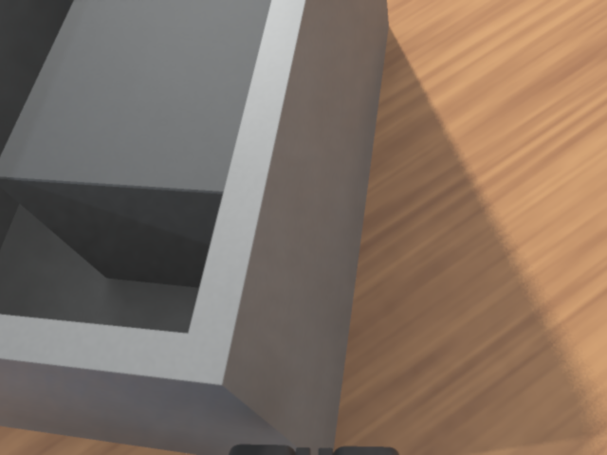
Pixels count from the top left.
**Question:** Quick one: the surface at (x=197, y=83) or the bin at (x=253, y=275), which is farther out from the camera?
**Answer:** The surface at (x=197, y=83) is the more distant one.

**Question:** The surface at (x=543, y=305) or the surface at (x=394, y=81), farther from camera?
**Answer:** The farther one is the surface at (x=394, y=81).

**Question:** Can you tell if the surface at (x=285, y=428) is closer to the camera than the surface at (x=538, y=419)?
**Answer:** Yes

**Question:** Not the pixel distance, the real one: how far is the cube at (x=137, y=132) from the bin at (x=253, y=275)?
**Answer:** Roughly 6.3 centimetres in a straight line.

